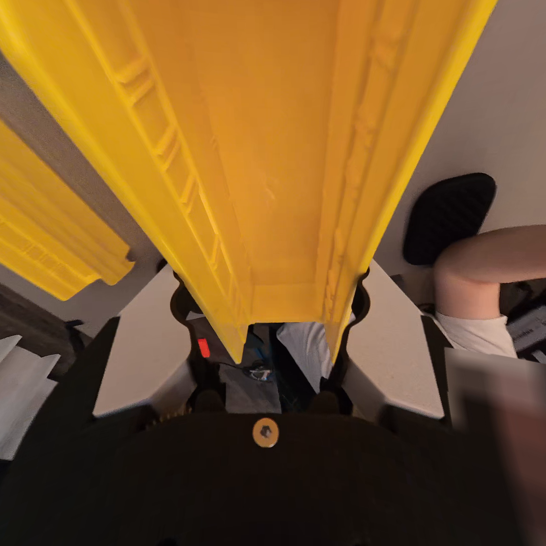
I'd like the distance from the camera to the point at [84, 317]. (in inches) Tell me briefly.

Somewhere near 23.0 in.

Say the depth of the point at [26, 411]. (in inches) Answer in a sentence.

It's about 79.8 in away.

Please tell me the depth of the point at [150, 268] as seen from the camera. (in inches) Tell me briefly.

About 18.9 in.

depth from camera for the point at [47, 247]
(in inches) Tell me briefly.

14.9 in or so.

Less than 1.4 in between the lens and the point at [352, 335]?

no

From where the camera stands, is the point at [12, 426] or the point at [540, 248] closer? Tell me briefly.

Looks like the point at [540, 248].

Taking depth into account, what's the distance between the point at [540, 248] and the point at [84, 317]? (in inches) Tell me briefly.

Approximately 35.4 in.

